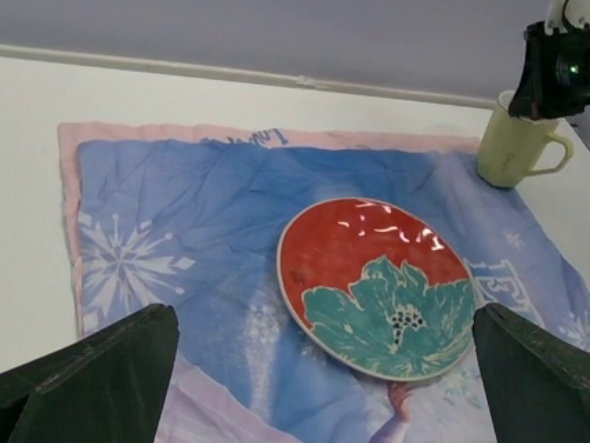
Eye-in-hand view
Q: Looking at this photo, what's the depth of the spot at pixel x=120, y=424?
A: 0.116 meters
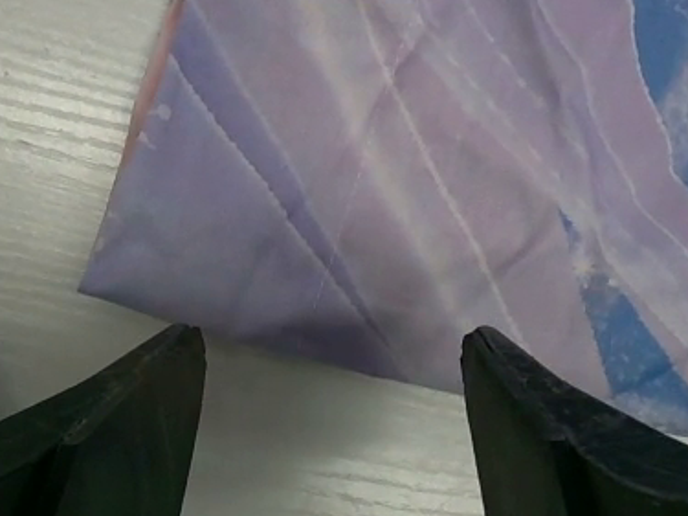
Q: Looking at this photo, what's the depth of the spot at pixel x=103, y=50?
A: 0.163 meters
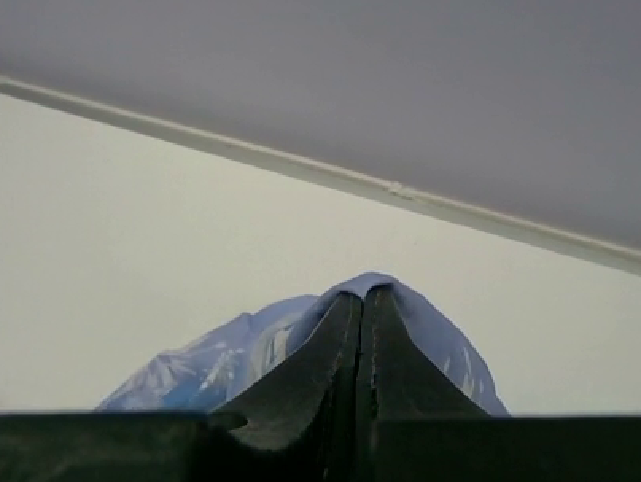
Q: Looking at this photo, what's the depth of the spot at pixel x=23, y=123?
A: 0.759 meters
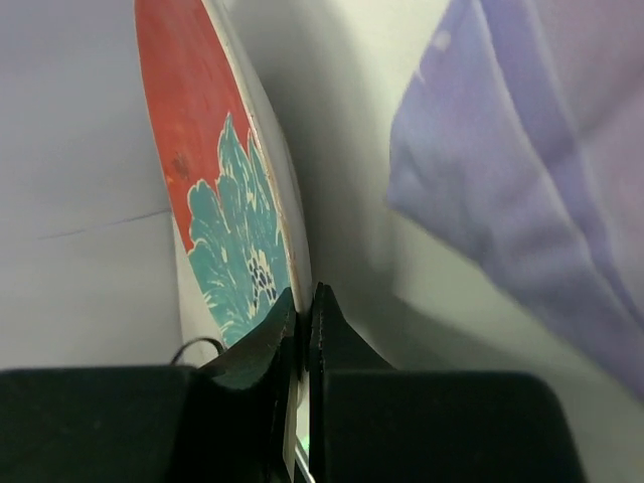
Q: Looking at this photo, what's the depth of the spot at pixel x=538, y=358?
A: 0.080 meters
